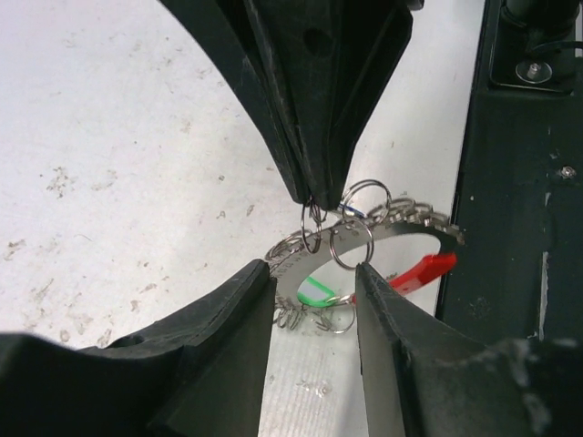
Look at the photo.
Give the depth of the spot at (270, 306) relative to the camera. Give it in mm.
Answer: 138 mm
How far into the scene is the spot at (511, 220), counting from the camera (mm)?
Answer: 277 mm
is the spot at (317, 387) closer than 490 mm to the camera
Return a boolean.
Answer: true
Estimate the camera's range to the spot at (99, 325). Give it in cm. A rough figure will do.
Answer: 30 cm
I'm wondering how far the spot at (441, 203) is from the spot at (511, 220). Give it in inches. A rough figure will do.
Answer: 2 in
